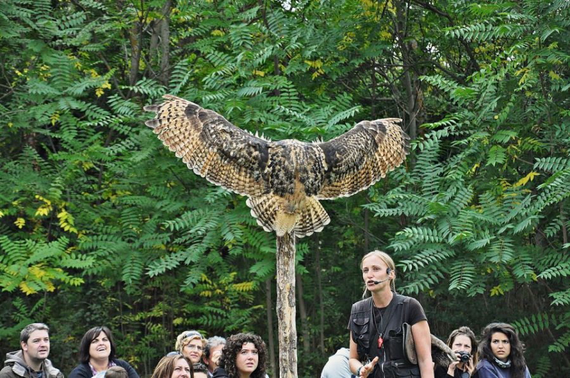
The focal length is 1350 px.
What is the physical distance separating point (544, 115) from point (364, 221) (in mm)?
4331

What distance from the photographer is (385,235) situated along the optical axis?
18359 mm

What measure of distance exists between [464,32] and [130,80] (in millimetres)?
6682

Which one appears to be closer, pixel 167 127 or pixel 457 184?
pixel 167 127

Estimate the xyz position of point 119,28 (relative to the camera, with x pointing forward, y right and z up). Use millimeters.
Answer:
(18484, -2260, 2191)

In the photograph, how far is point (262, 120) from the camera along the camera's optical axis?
48.6 ft

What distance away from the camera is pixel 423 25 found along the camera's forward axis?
1880cm

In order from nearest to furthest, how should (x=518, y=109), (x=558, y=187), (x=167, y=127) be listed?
(x=167, y=127)
(x=558, y=187)
(x=518, y=109)

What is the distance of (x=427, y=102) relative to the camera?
1948cm

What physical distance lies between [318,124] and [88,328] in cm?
565

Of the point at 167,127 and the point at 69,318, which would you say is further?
the point at 69,318

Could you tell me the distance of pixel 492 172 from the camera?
15.2 m

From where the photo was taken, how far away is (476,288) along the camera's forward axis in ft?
44.2

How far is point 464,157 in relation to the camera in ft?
48.4

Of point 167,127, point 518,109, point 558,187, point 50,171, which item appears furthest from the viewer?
point 50,171

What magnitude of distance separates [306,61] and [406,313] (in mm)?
10307

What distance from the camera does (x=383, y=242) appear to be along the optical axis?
18156 mm

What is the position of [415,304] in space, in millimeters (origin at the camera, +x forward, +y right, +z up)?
(6469, 624, -552)

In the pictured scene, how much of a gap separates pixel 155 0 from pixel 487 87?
5036mm

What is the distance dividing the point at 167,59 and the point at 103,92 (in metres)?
1.41

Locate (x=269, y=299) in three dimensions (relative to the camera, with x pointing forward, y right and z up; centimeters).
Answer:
(1786, -21, -146)

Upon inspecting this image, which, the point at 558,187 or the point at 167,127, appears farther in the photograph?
the point at 558,187

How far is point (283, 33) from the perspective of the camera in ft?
52.5
